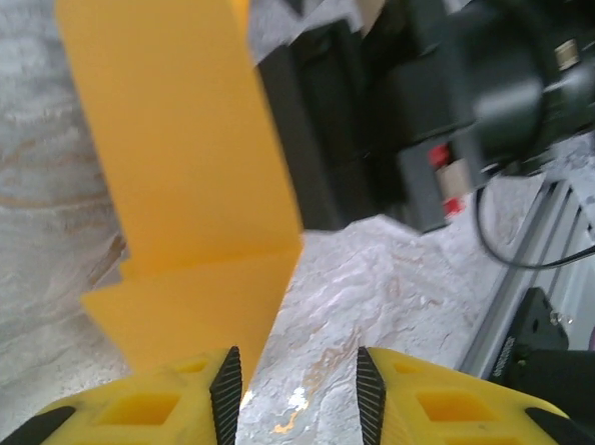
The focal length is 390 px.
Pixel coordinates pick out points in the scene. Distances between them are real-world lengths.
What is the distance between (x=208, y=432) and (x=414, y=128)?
0.08m

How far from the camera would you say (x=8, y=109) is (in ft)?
0.50

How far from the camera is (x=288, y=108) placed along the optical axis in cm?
11.9

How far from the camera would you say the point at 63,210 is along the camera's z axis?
6.17 inches

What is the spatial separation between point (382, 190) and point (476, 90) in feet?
0.14

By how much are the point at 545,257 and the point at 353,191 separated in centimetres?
38.7

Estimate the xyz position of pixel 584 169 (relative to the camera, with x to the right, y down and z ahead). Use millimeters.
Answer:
(362, -67, 494)

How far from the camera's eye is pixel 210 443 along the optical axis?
6.7cm

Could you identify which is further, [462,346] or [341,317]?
[462,346]

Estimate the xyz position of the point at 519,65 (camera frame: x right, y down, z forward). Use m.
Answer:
(0.068, -0.048, 0.119)

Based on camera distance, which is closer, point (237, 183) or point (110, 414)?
point (110, 414)

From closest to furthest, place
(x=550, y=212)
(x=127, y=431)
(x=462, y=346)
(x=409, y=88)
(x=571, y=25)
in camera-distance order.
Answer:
(x=127, y=431)
(x=409, y=88)
(x=571, y=25)
(x=462, y=346)
(x=550, y=212)

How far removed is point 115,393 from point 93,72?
11.9 centimetres

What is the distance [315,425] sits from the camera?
0.20m

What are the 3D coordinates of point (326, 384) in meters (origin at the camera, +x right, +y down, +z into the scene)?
(0.015, 0.088, 0.213)

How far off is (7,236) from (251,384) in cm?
12.1

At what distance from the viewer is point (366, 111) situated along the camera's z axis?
122 millimetres

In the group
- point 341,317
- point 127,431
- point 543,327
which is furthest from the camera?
point 543,327

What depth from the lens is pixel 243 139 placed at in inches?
4.62

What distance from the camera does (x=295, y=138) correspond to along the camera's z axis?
120 millimetres

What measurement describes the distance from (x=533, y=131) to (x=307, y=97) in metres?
0.08

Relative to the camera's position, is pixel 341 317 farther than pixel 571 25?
Yes

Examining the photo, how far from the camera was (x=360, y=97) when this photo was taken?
12.2 cm
